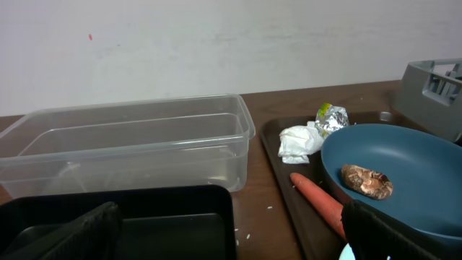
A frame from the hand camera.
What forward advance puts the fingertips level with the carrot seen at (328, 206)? 0.134 meters
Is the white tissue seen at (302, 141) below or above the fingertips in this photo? above
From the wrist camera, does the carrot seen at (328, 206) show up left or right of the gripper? right
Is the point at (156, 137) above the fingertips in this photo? yes
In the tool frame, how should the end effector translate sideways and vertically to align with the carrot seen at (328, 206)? 0.111 meters to the right, then 0.127 meters down
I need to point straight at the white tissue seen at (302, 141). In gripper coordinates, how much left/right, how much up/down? 0.117 meters to the right, then 0.119 meters down
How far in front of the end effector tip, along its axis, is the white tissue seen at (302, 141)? 0.279 meters
